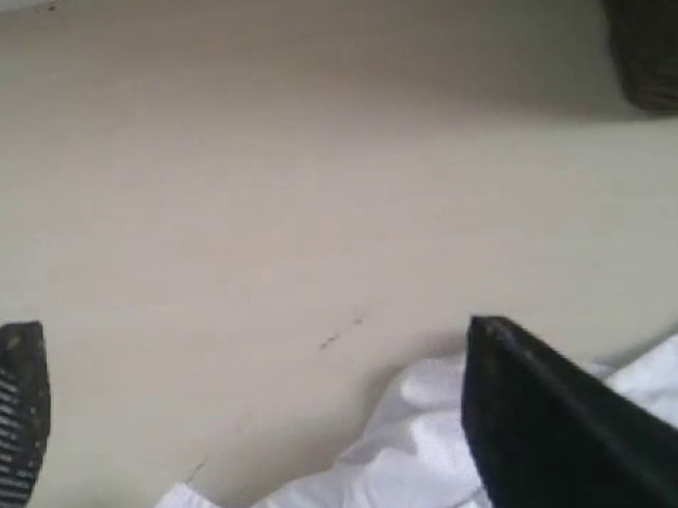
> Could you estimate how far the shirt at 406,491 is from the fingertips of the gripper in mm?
324 mm
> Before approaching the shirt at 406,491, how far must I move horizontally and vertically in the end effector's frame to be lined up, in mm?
right: 88 mm and down: 230 mm
